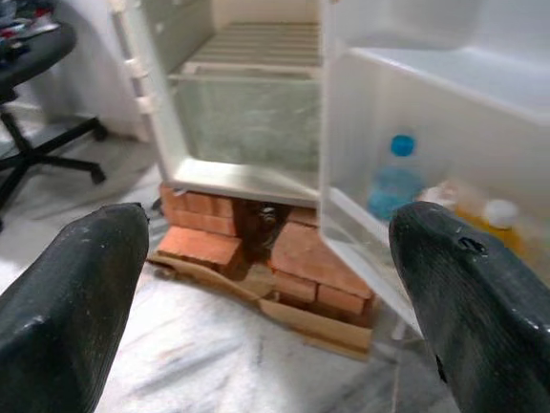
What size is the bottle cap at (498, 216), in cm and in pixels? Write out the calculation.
Actual span ≈ 3.1 cm
Opposite edges: (495, 227), (505, 199)
Apparent span = sqrt((505 - 495)^2 + (227 - 199)^2) = 30 px
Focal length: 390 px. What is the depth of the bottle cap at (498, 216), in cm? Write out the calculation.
Distance from the camera = focal length * actual span / apparent span = 390 * 3.1 / 30 = 40.3 cm
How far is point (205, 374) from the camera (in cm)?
81.7
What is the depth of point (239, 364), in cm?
82.2
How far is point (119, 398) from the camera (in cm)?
80.4
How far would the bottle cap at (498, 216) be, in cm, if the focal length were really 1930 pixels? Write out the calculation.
Distance from the camera = focal length * actual span / apparent span = 1930 * 3.1 / 30 = 199.4 cm
